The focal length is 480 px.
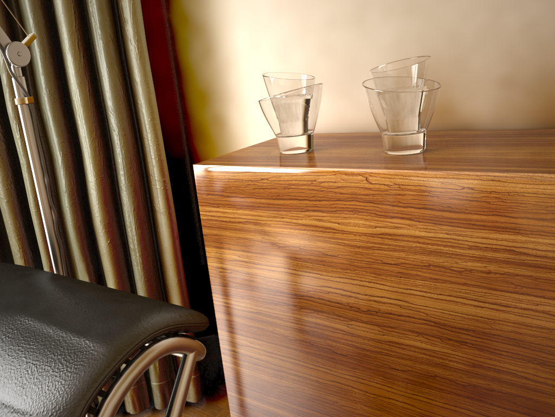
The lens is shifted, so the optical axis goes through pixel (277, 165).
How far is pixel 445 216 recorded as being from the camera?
0.82 meters

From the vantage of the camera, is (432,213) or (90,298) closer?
(90,298)

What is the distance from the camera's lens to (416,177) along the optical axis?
835 mm

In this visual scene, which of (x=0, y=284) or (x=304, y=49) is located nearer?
(x=0, y=284)

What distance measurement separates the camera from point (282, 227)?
1025 mm

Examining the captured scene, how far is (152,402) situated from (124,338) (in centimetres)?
128

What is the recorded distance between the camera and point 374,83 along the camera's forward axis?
3.18 feet

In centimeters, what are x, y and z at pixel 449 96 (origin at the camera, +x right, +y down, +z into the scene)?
(43, -17, 120)

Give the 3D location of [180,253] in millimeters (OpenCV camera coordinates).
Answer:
(-319, 288, 1570)

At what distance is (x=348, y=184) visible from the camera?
91cm

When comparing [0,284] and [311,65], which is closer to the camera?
[0,284]

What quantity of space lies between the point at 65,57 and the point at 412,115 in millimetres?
1046

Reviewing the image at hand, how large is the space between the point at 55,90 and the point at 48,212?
54 centimetres

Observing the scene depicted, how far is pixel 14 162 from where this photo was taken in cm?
152

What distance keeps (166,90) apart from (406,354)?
1.19 metres

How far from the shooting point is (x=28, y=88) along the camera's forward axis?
1.49 metres

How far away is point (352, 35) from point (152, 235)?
3.00 ft

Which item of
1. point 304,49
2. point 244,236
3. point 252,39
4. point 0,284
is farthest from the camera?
point 252,39

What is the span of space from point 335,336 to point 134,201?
80 cm

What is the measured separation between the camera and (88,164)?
148 centimetres

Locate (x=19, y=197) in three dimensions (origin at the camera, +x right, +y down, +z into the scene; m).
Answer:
(-0.82, 0.10, 1.52)

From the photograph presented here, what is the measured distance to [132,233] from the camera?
152 cm

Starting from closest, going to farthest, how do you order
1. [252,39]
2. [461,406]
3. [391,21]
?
[461,406] < [391,21] < [252,39]
